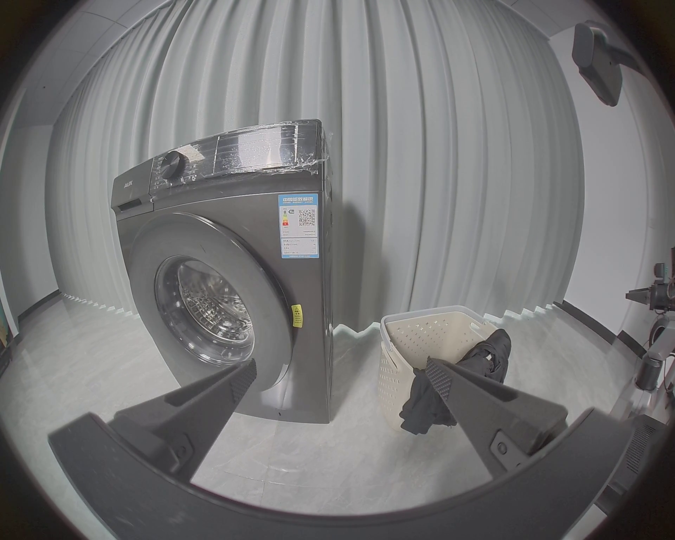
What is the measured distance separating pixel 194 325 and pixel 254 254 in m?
0.372

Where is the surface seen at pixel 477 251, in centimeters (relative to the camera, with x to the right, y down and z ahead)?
(78.2, -9.9, 86.1)

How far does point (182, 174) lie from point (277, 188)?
0.664ft

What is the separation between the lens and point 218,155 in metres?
0.253

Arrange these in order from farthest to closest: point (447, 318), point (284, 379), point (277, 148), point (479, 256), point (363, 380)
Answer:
point (479, 256), point (363, 380), point (447, 318), point (284, 379), point (277, 148)

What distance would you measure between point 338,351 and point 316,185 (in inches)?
32.51

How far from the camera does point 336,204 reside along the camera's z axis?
0.808 metres

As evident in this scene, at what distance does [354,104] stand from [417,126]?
0.302m

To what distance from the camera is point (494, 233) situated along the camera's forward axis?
2.755 ft

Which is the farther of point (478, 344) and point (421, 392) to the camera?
point (478, 344)

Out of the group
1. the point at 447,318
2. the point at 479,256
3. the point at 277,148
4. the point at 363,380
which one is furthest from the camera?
the point at 479,256

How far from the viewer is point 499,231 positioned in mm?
819

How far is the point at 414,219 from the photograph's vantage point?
79.4 centimetres

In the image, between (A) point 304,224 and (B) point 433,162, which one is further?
(B) point 433,162

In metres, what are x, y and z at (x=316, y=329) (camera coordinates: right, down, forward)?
(-0.043, 0.125, 0.368)

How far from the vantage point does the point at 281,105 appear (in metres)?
0.618

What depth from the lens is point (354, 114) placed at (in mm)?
675

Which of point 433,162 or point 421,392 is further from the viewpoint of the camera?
point 433,162

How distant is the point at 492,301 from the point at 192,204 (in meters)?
1.588

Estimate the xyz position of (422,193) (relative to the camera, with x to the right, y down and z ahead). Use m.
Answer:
(0.388, -0.347, 0.751)

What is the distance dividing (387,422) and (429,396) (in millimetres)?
314

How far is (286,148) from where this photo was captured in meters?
0.252

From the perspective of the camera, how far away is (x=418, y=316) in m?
0.608
